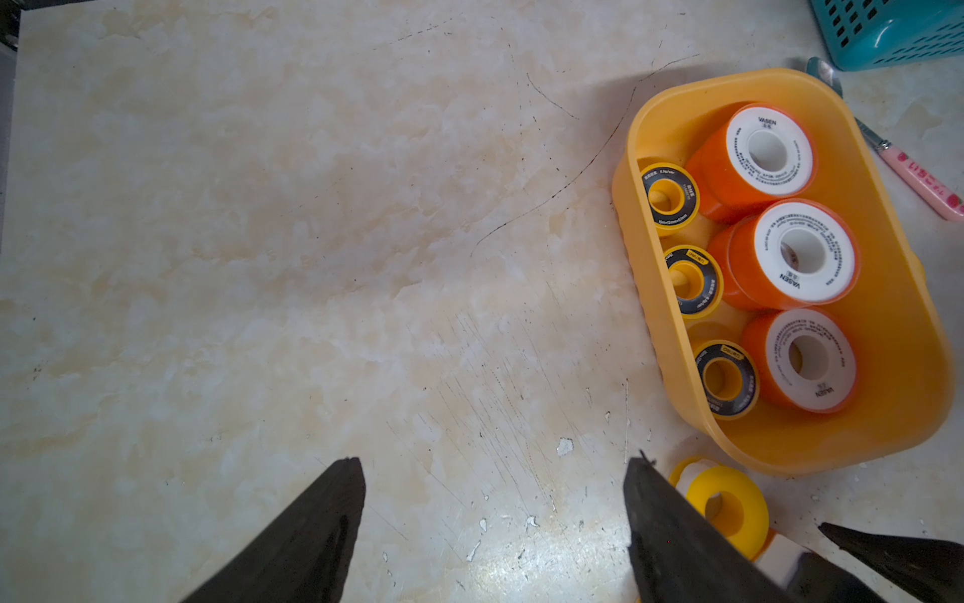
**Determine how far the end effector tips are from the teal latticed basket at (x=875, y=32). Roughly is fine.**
440 millimetres

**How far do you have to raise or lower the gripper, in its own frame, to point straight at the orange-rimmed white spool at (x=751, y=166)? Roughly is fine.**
55 millimetres up

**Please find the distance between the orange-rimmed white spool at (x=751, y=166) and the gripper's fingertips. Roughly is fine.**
269 millimetres

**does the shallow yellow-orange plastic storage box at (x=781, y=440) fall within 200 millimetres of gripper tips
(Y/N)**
N

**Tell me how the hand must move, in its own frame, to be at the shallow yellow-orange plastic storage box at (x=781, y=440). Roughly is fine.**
200 millimetres right / 99 millimetres down / 98 millimetres forward

